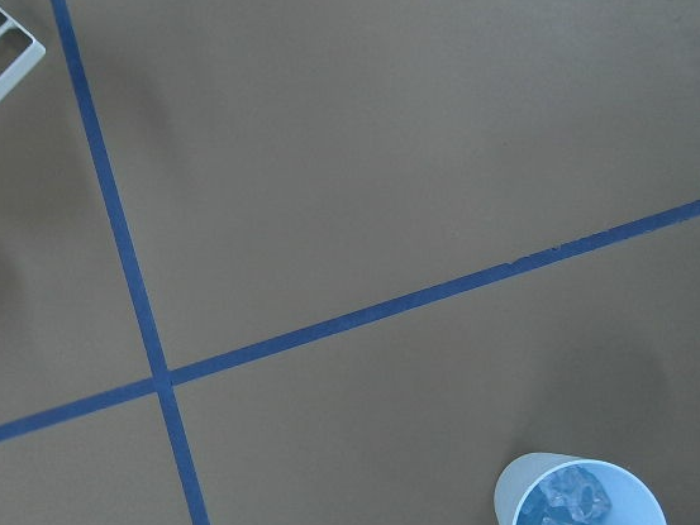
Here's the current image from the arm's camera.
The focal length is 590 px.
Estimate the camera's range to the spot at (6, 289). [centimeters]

37.8 centimeters, roughly.

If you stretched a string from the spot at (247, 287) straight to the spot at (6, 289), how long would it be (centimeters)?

15.1 centimeters

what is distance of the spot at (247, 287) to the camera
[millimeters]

Around 377 millimeters.

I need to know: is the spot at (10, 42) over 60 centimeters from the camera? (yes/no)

no

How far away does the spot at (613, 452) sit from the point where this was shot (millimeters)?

It's roughly 360 millimeters from the lens.

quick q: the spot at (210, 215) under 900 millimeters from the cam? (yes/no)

yes

